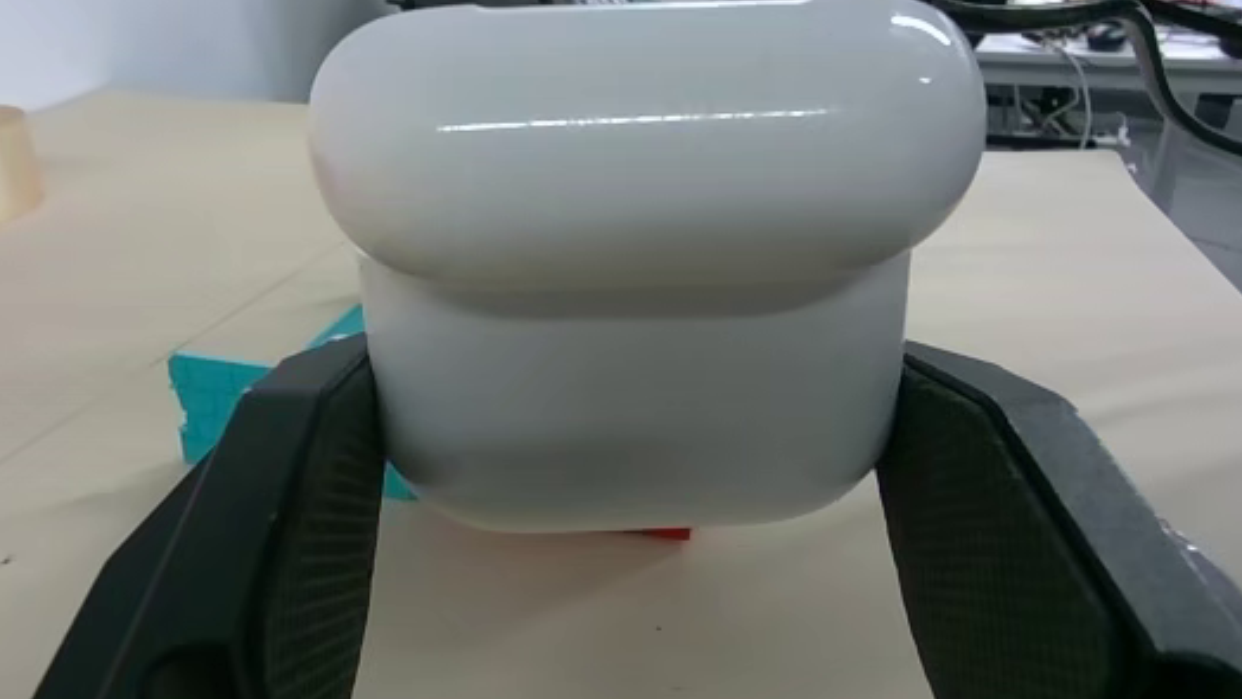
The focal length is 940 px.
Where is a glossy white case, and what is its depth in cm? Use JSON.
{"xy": [631, 221], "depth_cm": 7.3}
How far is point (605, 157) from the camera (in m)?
0.072
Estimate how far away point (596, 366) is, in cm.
8.2
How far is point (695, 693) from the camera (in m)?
0.212
